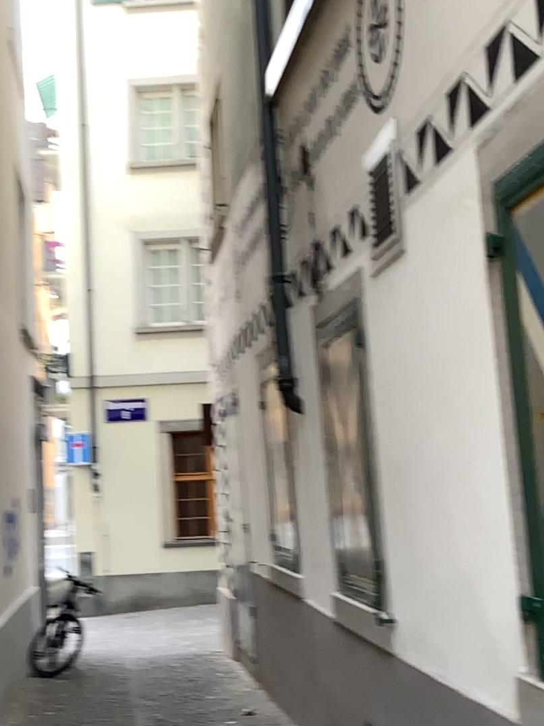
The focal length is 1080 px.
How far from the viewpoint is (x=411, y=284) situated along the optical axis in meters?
4.23

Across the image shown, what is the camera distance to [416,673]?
175 inches

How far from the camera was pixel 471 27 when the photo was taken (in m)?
3.45

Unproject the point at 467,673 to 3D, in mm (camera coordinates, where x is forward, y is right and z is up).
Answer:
(3816, 695, -1104)

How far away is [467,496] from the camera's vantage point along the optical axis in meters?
3.75

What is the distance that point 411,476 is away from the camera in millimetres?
4388

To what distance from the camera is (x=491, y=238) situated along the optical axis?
3.28 metres

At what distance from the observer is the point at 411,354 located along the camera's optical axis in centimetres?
429

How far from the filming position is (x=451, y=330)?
152 inches

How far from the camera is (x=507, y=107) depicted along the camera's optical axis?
10.4ft
